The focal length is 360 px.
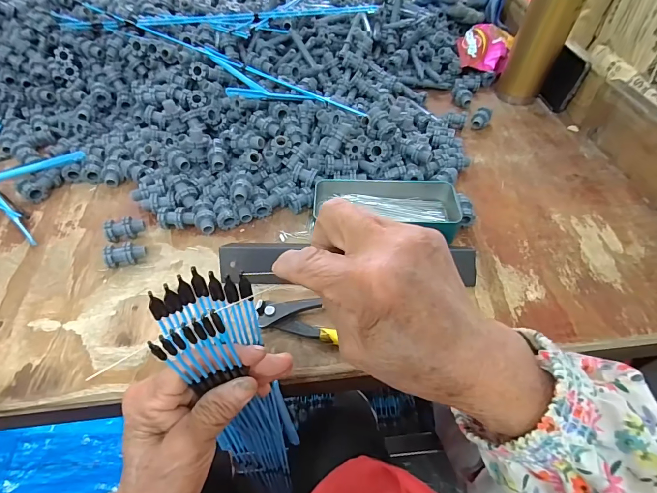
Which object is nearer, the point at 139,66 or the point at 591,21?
the point at 139,66

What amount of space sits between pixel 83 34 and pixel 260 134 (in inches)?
14.01

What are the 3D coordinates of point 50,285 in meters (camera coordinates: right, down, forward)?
(-0.278, 0.039, 0.361)

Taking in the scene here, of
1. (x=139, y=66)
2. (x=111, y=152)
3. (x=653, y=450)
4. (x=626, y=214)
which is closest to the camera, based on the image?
(x=653, y=450)

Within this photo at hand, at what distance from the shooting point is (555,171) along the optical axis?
1.544 feet

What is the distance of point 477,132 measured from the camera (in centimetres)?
52.1

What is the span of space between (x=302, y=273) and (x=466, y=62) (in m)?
0.568

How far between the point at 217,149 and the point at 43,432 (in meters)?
0.575

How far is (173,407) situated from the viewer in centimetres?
22.0

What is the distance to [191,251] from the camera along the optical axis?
39.0cm

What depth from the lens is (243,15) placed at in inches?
21.37

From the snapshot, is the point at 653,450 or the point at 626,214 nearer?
the point at 653,450

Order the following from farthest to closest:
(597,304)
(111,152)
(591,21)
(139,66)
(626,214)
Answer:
(591,21) → (139,66) → (111,152) → (626,214) → (597,304)

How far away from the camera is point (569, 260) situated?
380 millimetres

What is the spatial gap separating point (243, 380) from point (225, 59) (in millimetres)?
464

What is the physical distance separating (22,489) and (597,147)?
1.013 metres

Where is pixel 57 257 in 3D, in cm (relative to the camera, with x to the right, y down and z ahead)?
(-28.8, 1.2, 38.3)

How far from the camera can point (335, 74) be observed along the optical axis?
1.785 ft

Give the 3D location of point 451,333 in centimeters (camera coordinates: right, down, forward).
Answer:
(5.5, 3.9, 16.1)

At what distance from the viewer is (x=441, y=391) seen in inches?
6.47

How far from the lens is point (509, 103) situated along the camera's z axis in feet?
1.887

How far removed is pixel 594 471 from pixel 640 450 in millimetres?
23

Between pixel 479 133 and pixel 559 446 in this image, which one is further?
pixel 479 133
